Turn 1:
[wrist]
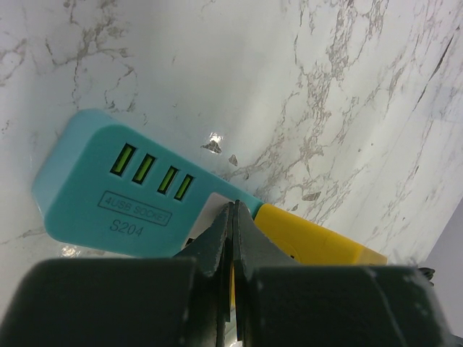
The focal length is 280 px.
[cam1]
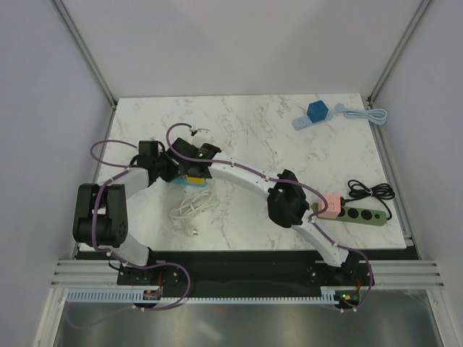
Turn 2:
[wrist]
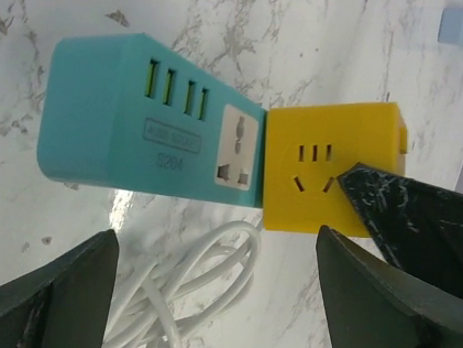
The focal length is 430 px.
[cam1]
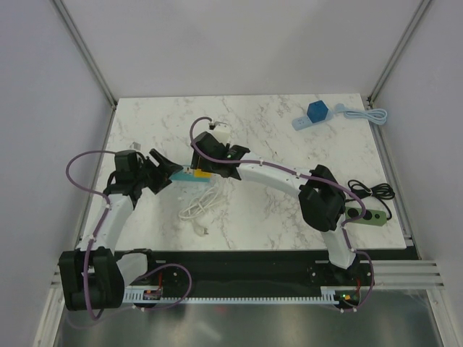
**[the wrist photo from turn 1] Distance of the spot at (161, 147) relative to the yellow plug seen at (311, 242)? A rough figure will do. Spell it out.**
Ten centimetres.

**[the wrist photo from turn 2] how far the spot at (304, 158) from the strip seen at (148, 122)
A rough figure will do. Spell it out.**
Nine centimetres.

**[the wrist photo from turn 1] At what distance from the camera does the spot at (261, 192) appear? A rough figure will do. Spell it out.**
Twenty-one centimetres.

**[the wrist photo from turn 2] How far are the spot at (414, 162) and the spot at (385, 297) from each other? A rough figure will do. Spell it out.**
Fifty-seven centimetres.

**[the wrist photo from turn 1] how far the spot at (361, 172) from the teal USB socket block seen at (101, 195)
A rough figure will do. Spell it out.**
Twenty-seven centimetres.

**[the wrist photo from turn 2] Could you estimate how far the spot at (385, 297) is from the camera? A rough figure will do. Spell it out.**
Nine centimetres.

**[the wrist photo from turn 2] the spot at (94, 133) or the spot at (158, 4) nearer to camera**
The spot at (94, 133).

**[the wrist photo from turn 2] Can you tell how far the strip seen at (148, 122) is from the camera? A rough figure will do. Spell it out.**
Fourteen centimetres.

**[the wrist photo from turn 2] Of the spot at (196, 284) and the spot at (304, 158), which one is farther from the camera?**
The spot at (196, 284).

